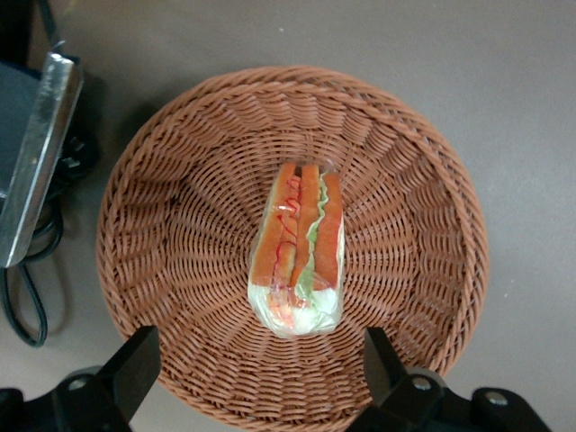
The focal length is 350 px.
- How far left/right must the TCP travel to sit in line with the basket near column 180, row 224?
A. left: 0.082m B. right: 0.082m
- A
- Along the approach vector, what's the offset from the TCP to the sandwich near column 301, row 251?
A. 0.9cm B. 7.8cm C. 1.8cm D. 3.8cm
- D
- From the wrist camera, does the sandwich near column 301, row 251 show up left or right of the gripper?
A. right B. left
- A
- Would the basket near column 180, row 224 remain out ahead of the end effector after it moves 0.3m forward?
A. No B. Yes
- A
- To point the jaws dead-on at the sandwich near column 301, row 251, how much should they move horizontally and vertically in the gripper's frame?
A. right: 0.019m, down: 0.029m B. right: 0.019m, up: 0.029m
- B
